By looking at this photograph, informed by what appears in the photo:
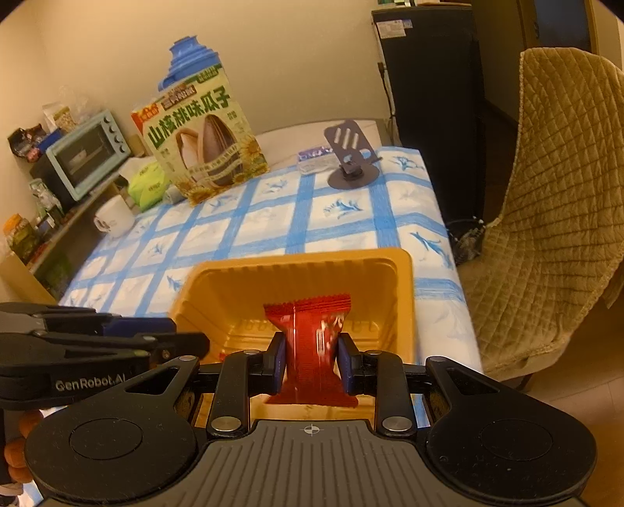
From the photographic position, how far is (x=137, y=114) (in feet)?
1.360

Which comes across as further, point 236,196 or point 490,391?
point 236,196

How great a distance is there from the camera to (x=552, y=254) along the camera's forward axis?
1.650ft

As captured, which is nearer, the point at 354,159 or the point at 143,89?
the point at 354,159

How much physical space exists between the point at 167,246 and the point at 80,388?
0.458 metres

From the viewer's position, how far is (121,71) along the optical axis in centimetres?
92.9

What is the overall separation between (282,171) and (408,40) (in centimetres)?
53.9

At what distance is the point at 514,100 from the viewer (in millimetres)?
1741

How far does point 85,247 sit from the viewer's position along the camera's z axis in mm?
1234

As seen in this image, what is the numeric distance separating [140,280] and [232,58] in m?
0.999

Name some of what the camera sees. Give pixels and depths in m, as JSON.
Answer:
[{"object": "red snack packet", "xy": [312, 343], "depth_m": 0.131}]

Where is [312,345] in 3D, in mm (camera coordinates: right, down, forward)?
(1, 34, 130)

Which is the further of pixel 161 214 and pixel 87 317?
pixel 161 214

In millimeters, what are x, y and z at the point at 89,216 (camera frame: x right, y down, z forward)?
(-1193, -287, 1225)

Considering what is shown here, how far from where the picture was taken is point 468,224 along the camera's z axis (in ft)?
2.019

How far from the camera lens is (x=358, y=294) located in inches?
10.12

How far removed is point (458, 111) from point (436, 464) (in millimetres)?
926

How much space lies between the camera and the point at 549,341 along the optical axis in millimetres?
465
